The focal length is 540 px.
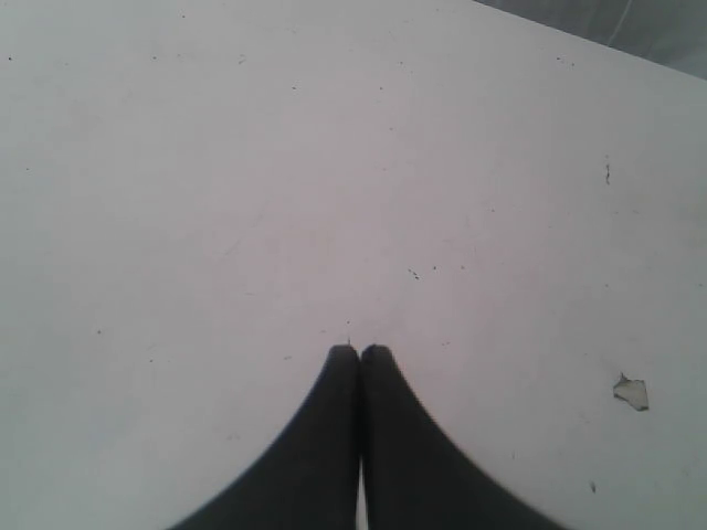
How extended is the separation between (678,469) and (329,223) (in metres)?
0.241

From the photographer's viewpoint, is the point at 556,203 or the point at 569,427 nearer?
the point at 569,427

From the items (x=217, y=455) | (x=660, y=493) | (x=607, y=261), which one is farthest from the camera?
(x=607, y=261)

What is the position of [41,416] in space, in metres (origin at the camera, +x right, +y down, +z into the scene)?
(-0.139, 0.079, 0.246)

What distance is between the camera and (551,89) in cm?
53.7

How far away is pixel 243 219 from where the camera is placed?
0.349 m

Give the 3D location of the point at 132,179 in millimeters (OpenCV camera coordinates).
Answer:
(-142, -39, 353)

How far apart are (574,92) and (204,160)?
37.3cm

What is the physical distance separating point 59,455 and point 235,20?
406 millimetres

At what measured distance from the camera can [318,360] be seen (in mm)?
291

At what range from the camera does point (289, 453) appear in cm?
7.6

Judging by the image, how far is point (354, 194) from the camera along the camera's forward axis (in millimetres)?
384

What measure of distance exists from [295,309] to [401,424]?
230 mm

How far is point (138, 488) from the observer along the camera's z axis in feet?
0.769

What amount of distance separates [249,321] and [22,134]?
0.673 ft

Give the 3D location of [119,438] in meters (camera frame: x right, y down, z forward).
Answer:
(-0.104, 0.089, 0.246)

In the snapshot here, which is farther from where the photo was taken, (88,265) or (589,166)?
(589,166)

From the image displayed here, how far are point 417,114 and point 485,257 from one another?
158 mm

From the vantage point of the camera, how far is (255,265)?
32.5 cm

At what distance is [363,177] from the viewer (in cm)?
39.9

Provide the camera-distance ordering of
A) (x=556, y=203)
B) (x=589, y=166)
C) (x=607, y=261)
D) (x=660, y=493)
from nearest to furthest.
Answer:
(x=660, y=493) → (x=607, y=261) → (x=556, y=203) → (x=589, y=166)

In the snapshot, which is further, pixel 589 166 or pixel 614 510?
pixel 589 166

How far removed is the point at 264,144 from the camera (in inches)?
15.82
